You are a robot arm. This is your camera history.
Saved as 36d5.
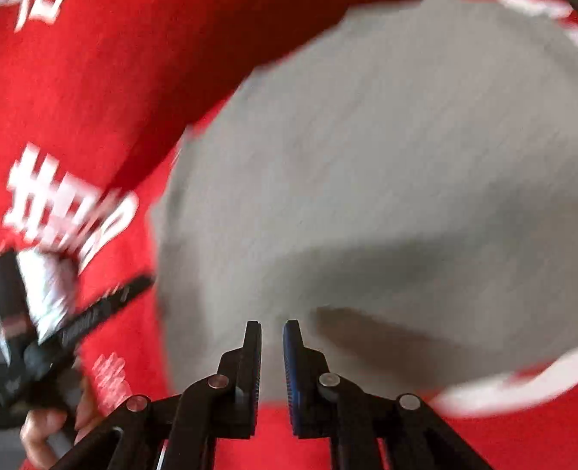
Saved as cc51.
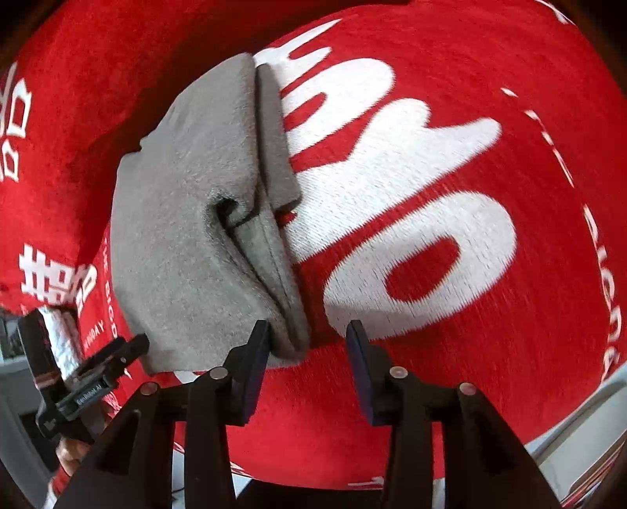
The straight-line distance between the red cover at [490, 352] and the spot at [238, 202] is 6.6 inches.
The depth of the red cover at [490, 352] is 3.8 inches.
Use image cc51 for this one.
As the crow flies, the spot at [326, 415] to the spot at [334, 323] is 2.7 inches.
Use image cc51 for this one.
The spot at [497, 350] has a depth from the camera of 3.7 inches.
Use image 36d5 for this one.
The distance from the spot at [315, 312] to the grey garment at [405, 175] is 4.2 inches.
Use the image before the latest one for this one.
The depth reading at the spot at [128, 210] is 15.1 inches.
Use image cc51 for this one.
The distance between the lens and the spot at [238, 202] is 5.2 inches.
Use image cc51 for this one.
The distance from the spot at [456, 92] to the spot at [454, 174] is 2.7 inches.
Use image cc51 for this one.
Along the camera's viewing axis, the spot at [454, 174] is 4.4 inches out.
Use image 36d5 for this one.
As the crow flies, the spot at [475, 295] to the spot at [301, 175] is 5.7 inches.
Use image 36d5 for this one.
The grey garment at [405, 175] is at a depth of 6.0 inches.
